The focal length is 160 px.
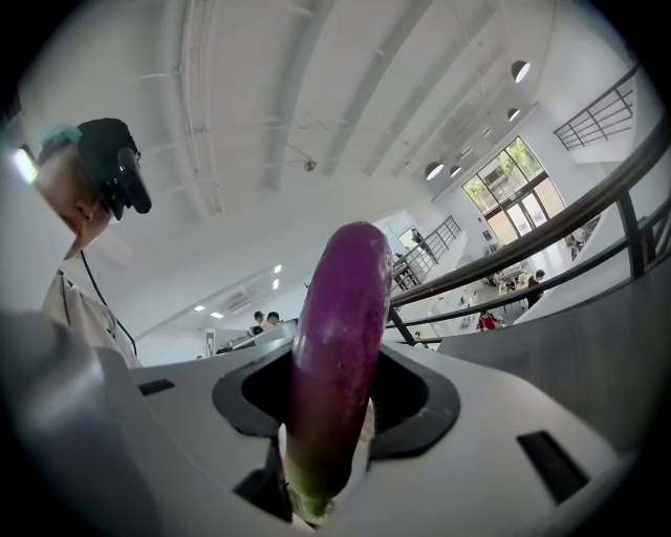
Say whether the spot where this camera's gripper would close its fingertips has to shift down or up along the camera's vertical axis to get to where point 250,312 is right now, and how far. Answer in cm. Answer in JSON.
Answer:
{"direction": "down", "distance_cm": 195.0}

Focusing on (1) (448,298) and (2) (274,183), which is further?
(1) (448,298)

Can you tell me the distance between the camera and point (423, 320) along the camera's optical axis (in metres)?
0.912

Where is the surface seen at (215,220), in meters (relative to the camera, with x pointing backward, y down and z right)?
(-2.167, -0.692, -1.959)

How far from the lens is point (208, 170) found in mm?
1480

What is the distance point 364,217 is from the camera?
3539 millimetres

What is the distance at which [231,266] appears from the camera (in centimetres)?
207.0

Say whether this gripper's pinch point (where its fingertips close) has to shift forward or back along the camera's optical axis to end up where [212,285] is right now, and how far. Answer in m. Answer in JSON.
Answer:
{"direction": "forward", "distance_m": 1.758}

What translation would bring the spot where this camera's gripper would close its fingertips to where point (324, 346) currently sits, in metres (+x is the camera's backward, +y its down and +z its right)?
(0.031, -0.010, 0.001)

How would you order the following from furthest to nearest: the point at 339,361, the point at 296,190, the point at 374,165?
the point at 374,165
the point at 296,190
the point at 339,361

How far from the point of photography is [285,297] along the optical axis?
21.757ft

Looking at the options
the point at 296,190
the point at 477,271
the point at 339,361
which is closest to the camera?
the point at 339,361

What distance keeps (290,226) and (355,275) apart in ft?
9.310

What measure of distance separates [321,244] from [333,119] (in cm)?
232.5

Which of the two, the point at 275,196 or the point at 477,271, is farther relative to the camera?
the point at 275,196

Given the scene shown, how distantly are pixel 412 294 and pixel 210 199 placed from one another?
2724 millimetres

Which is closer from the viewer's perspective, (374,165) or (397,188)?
(374,165)

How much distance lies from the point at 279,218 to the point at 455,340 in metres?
2.843

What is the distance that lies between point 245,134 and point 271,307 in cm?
608.9

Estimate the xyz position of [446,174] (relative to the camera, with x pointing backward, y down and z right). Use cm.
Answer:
(-483.4, -336.1, 415.6)

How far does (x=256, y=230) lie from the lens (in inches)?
95.41

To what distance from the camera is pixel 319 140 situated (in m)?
2.503

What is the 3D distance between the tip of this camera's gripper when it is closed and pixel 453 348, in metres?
0.756

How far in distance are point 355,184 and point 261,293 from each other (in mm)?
5360

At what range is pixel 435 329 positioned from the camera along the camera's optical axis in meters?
3.663

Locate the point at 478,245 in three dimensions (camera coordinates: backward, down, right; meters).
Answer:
(-5.029, -0.692, 5.644)

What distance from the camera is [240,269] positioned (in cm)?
211.8
